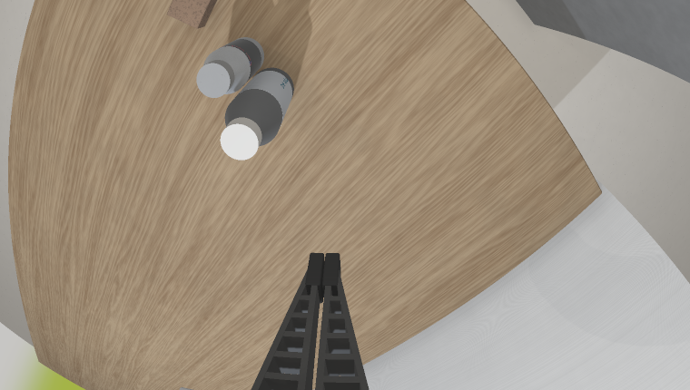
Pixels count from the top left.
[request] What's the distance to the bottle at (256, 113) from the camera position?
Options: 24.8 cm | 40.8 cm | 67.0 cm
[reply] 24.8 cm
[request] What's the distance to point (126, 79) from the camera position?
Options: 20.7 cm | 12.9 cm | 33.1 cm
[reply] 33.1 cm
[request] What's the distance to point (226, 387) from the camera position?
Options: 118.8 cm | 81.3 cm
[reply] 81.3 cm
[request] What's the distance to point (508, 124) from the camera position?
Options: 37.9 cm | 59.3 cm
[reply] 37.9 cm
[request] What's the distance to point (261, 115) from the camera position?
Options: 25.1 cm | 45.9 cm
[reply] 25.1 cm
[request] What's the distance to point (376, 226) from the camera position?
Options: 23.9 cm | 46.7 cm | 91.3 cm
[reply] 46.7 cm
